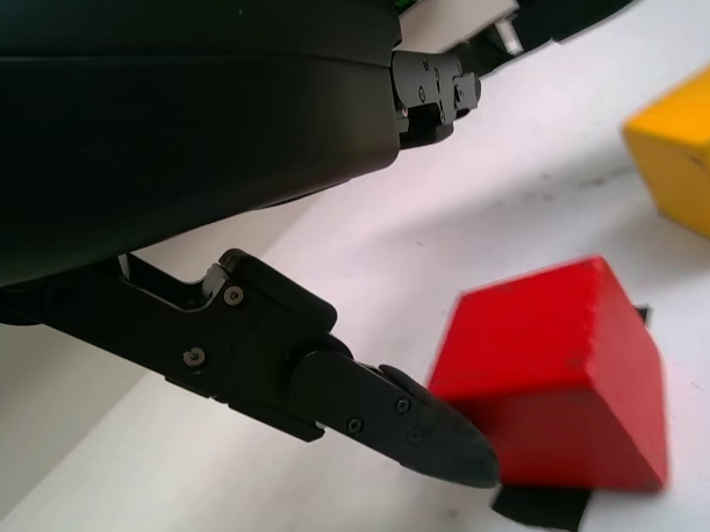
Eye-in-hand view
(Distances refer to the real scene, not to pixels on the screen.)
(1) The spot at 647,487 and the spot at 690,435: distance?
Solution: 2 cm.
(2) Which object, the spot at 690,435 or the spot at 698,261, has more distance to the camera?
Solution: The spot at 698,261.
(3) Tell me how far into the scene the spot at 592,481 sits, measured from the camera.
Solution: 13 cm.
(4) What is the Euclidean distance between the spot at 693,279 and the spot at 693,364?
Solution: 4 cm.
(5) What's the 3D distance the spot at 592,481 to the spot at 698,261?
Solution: 10 cm.
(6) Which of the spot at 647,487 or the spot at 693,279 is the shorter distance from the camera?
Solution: The spot at 647,487.
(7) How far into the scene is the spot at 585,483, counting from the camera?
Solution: 14 cm.
